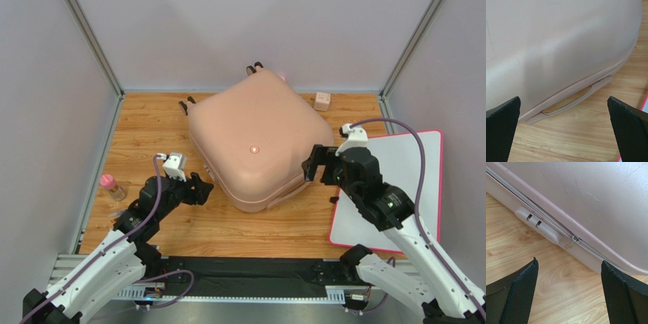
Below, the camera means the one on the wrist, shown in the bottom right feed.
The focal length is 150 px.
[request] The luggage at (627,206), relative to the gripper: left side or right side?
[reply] Right
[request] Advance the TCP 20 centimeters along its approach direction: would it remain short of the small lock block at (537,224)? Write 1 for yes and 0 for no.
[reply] 0
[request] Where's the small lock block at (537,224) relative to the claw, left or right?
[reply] Left
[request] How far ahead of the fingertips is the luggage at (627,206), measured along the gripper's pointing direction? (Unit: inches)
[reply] 1.3 inches
